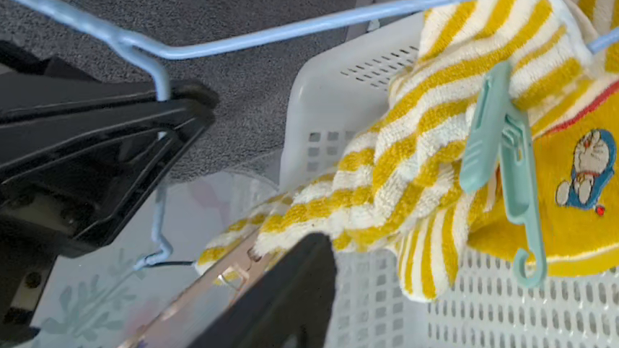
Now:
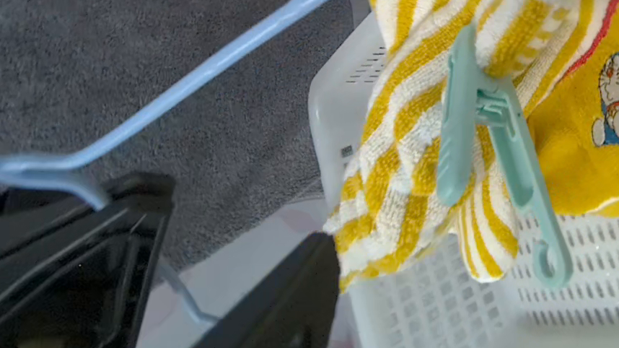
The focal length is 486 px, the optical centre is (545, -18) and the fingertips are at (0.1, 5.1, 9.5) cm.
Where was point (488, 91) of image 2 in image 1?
[512, 117]
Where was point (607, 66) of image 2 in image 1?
[585, 137]
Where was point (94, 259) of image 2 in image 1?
[121, 145]
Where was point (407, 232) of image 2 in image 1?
[397, 213]
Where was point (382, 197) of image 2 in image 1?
[387, 175]
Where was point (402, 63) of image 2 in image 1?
[440, 72]
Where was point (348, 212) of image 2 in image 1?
[343, 182]
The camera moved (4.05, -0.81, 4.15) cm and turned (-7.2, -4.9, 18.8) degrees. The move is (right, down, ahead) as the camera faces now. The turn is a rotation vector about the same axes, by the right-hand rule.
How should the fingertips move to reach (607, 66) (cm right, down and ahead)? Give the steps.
In image 1: (585, 137)
Lens distortion: small
With the camera's turn undone = (585, 137) rotated by (7.2, 4.9, -18.8) degrees = (662, 47)
Shift in x = 662 - 607 = 55 px
Pixels from centre = 662 - 545 = 117 px
Depth = (focal length * move right - pixels from centre * move ahead) / shift = (486 * 4.05 - 117 * 4.15) / 55 = (1968.3 - 485.55) / 55 = 1482.75 / 55 = 27.0 cm
Right of the camera ≈ 3.4 cm
Down from the camera ≈ 4.3 cm
Offset = (right, down, depth) - fingertips = (3.4, 4.3, 27.0) - (0.1, 5.1, 9.5) = (3.3, -0.8, 17.5) cm
Between the fingers? no
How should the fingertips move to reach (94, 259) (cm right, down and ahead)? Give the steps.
In image 1: (121, 145)
Lens distortion: small
With the camera's turn undone = (121, 145) rotated by (7.2, 4.9, -18.8) degrees = (262, 180)
Shift in x = 262 - 94 = 168 px
Pixels from centre = 262 - 545 = -283 px
Depth = (focal length * move right - pixels from centre * move ahead) / shift = (486 * 4.05 - (-283) * 4.15) / 168 = (1968.3 - (-1174.45)) / 168 = 3142.75 / 168 = 18.7 cm
Right of the camera ≈ -17.4 cm
Down from the camera ≈ 10.0 cm
Offset = (right, down, depth) - fingertips = (-17.4, 10.0, 18.7) - (0.1, 5.1, 9.5) = (-17.5, 4.9, 9.2) cm
Between the fingers? no
